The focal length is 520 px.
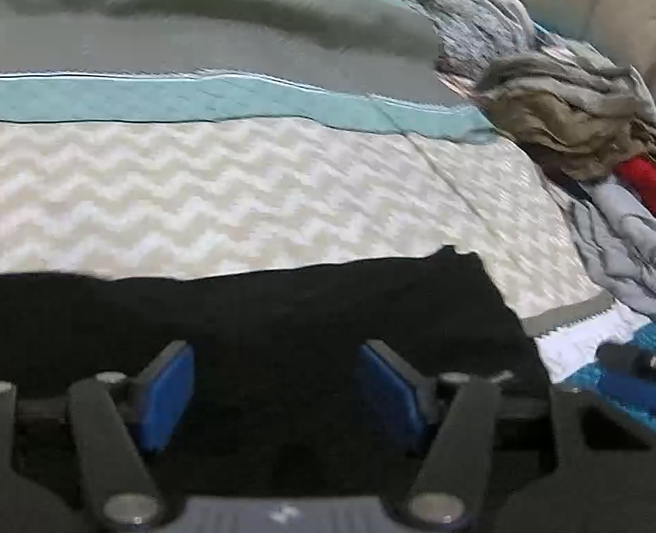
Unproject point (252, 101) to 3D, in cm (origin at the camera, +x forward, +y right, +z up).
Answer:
(48.9, -7.3, 16.3)

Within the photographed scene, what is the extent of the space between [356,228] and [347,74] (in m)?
0.339

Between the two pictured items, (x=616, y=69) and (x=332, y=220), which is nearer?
(x=332, y=220)

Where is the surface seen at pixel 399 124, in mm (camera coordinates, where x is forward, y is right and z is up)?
(595, 86, 167)

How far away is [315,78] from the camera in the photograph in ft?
1.970

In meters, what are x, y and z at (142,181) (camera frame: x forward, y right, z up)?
(0.358, -0.136, 0.061)

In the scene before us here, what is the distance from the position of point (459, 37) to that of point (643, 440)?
906 mm

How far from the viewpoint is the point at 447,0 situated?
90.1 centimetres

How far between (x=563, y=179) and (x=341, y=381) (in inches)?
19.94

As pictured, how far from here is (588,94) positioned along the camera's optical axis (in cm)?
60.6

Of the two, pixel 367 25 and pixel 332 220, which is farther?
pixel 367 25

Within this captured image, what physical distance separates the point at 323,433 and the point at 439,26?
0.801 meters

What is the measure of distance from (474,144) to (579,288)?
0.849 ft

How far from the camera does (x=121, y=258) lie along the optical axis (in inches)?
11.78

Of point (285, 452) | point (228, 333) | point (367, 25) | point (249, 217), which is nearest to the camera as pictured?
point (285, 452)

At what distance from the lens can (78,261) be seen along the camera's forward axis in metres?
0.283

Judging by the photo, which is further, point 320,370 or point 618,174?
point 618,174

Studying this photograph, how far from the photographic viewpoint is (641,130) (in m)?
0.581

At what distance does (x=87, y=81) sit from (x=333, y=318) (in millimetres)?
329

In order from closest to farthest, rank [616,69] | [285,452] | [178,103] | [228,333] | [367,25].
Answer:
[285,452], [228,333], [178,103], [616,69], [367,25]

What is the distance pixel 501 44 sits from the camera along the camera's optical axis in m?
0.857

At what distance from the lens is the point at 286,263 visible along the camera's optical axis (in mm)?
346

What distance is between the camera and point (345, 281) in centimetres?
34.4
